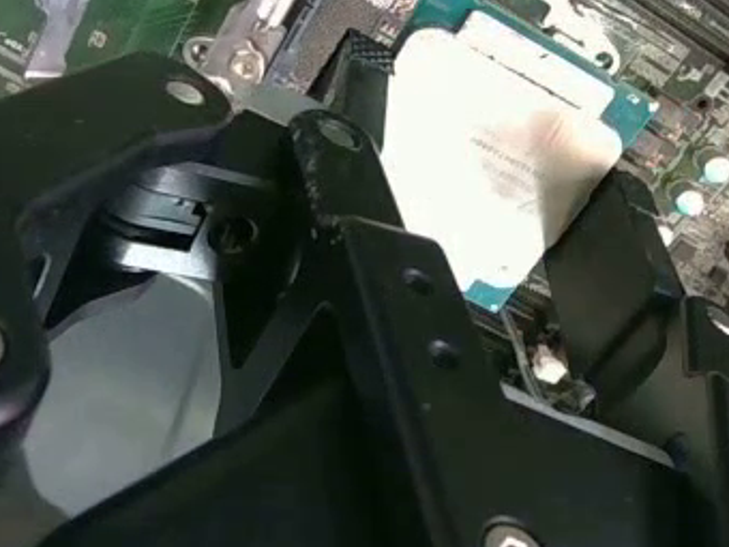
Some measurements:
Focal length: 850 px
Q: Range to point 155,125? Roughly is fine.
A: around 99 millimeters
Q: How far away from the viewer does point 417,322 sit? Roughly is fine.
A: around 84 millimeters
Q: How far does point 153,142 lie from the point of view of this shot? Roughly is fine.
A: around 98 millimeters
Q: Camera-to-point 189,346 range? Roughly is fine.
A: around 246 millimeters
